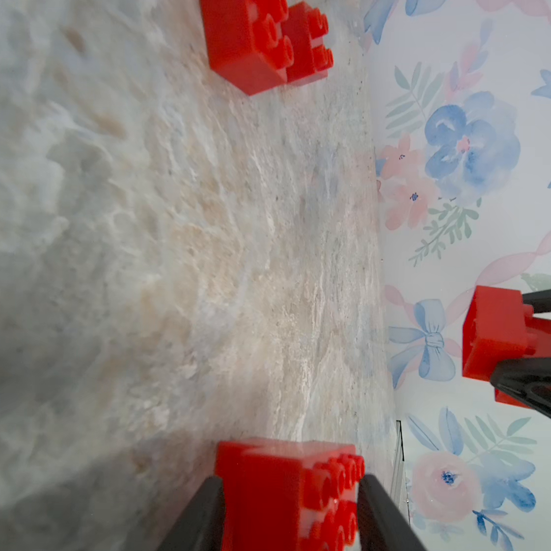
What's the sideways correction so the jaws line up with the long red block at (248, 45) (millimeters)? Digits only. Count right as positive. -16
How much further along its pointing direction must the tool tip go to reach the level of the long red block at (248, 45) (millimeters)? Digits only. 82
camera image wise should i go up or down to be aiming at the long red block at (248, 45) up
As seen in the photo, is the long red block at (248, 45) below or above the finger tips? above
